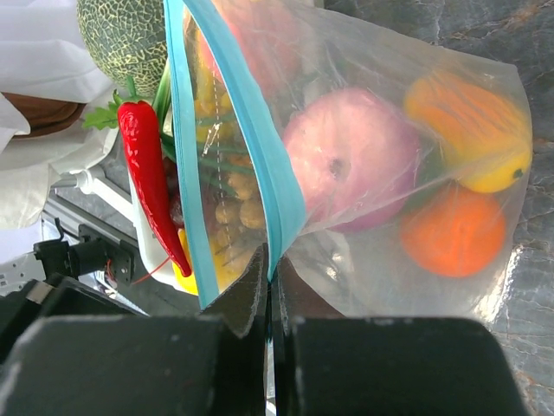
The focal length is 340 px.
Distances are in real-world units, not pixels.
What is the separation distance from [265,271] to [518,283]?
28.4 centimetres

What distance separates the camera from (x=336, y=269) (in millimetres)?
332

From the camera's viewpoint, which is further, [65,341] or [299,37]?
[299,37]

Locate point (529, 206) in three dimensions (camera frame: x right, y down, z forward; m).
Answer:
(0.213, -0.002, 0.280)

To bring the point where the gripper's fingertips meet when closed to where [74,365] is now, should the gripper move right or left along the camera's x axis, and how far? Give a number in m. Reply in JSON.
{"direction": "left", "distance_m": 0.017}

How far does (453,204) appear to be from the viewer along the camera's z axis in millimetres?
302

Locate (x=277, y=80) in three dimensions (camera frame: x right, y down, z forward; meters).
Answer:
(0.002, -0.118, 0.311)

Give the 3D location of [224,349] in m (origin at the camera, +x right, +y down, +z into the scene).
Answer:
(-0.006, 0.016, 0.038)

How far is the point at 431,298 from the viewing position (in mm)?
322

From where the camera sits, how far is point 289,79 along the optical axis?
1.025ft

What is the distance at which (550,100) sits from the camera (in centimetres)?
26.2

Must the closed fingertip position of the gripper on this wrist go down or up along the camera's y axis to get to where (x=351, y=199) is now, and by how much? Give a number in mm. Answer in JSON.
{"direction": "up", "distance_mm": 29}

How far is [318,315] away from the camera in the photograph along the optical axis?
7.8 cm

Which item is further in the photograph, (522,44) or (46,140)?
(46,140)

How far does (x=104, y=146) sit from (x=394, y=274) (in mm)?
557

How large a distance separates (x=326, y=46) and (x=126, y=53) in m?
0.181

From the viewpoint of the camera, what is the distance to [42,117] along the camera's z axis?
50.1 centimetres

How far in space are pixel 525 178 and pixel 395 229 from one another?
0.369ft

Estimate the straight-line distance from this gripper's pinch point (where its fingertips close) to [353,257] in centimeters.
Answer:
20.2

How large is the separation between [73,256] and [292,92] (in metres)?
0.540

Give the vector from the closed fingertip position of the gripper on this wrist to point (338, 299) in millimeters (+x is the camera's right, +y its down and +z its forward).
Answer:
(64, 67, 180)

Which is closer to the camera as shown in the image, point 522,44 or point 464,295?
point 522,44

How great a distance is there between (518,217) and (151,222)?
0.323 m

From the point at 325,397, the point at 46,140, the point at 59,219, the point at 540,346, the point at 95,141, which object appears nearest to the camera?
the point at 325,397

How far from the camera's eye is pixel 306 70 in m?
0.314

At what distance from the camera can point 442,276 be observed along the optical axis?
314mm

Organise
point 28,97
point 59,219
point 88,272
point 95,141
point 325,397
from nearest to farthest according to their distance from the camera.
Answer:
point 325,397
point 28,97
point 95,141
point 88,272
point 59,219
